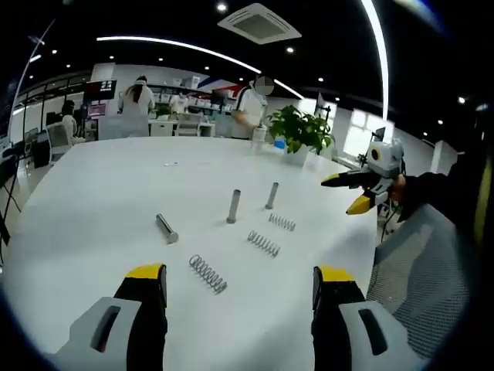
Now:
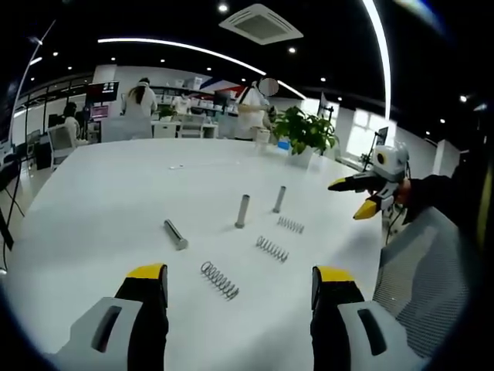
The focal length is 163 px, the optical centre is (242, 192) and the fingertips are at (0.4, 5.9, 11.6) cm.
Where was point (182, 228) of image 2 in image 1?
[174, 223]
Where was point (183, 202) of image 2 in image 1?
[176, 198]
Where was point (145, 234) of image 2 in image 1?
[138, 229]
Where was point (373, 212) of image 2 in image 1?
[367, 208]
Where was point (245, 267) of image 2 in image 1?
[235, 262]
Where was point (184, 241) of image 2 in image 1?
[174, 234]
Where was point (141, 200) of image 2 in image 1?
[135, 196]
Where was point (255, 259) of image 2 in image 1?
[247, 254]
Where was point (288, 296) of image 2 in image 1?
[282, 293]
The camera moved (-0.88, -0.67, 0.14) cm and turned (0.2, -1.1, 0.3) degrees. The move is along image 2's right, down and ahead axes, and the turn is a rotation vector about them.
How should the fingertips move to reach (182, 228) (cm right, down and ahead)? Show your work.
Match in image 1: (174, 223)
Lens distortion: small
Without the rotation = (174, 223) rotated by (-0.2, 1.1, -0.3) degrees = (178, 224)
Shift in x = 178 - 182 = -4 px, too small to triangulate
Depth ~ 24.0 cm
Right of the camera ~ -9.4 cm
Down from the camera ~ 5.6 cm
From the fingertips = (right, down, depth) - fingertips = (-9.4, 5.6, 24.0) - (0.4, 5.9, 11.6) = (-9.8, -0.3, 12.4) cm
Between the fingers? no
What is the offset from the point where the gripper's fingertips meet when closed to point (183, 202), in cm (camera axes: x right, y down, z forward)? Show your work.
Match in image 1: (176, 198)
Lens distortion: small
Without the rotation = (176, 198) rotated by (-0.2, 1.1, -0.3) degrees = (180, 199)
Shift in x = 180 - 183 = -3 px, too small to triangulate
Depth ~ 31.1 cm
Right of the camera ~ -11.8 cm
Down from the camera ~ 1.9 cm
From the fingertips = (right, down, depth) - fingertips = (-11.8, 1.9, 31.1) - (0.4, 5.9, 11.6) = (-12.2, -4.0, 19.5) cm
Between the fingers? no
